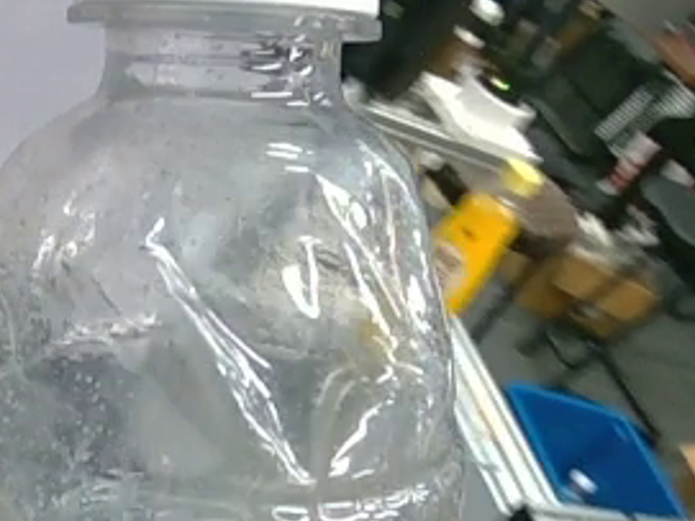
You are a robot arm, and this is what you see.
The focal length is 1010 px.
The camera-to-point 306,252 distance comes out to 9.3 centimeters.
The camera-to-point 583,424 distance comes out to 193.8 centimeters.
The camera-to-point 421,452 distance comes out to 9.7 centimeters.
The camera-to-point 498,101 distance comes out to 151.9 centimeters.
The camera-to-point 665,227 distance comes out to 276.9 centimeters.
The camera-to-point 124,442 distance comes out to 8.6 centimeters.
